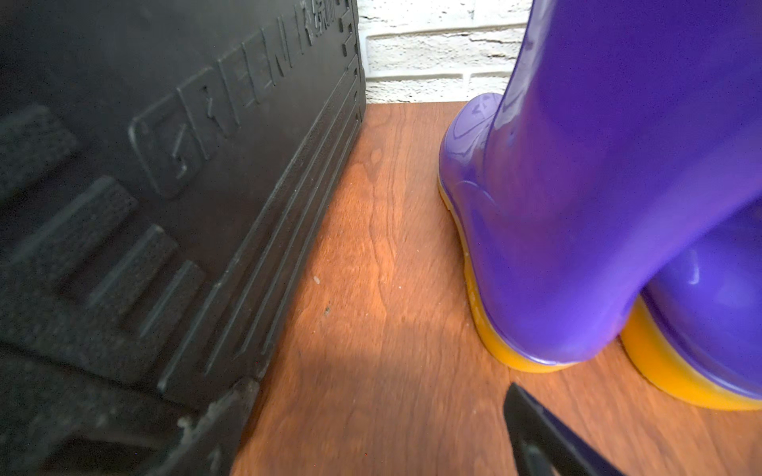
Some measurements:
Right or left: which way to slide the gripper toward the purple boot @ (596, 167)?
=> Right.
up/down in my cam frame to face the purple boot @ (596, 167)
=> Up.
